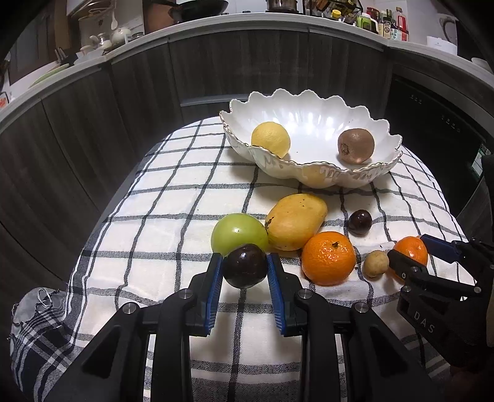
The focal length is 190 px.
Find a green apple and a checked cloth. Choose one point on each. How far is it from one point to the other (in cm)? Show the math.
Green apple: at (239, 233), depth: about 14.4 cm
Checked cloth: at (173, 192), depth: about 24.4 cm
Difference in the image plane: about 10.2 cm
Depth difference = 24.4 - 14.4 = 10.0 cm
Total distance = sqrt(difference in the image plane^2 + depth difference^2) = sqrt(10.2^2 + 10.0^2) = 14.3 cm
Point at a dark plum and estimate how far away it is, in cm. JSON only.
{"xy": [245, 270], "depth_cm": 10.6}
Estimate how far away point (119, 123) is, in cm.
81.7
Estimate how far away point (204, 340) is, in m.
0.123
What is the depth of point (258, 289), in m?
0.153
